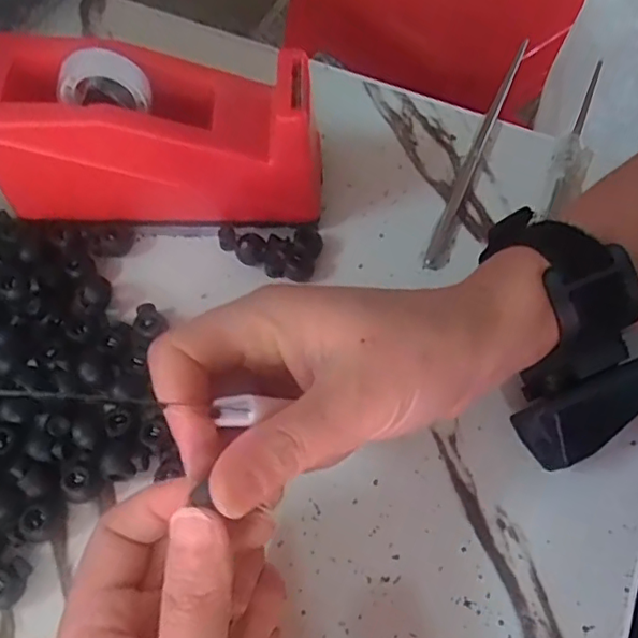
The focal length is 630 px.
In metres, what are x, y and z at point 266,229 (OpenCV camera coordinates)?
(-0.026, -0.045, 0.322)

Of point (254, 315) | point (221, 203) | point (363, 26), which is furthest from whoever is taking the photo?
point (363, 26)

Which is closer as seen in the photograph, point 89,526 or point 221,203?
point 89,526

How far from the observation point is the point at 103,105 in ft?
0.911

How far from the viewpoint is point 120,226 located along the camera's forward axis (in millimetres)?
322

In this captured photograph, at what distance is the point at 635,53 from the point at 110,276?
43.7cm

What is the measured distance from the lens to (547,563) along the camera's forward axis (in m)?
0.251

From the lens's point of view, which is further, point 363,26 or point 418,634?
point 363,26

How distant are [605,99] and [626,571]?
42.5 cm

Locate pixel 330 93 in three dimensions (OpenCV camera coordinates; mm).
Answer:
(7, -129, 372)

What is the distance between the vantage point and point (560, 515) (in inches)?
10.22

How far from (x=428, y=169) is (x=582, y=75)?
1.026ft

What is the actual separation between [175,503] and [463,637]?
0.418ft

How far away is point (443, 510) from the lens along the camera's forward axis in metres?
0.262

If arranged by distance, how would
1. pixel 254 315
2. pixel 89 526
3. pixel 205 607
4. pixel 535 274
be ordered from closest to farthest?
pixel 205 607
pixel 254 315
pixel 535 274
pixel 89 526

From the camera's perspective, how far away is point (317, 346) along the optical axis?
0.666ft

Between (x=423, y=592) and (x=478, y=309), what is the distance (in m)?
0.117

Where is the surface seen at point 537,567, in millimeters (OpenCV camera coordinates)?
(90, 102, 250)

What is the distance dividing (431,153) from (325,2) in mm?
542

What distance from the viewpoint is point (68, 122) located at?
278 mm

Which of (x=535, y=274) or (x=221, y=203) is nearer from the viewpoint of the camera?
(x=535, y=274)

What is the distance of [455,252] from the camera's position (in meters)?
0.323

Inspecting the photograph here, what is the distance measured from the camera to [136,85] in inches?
11.29
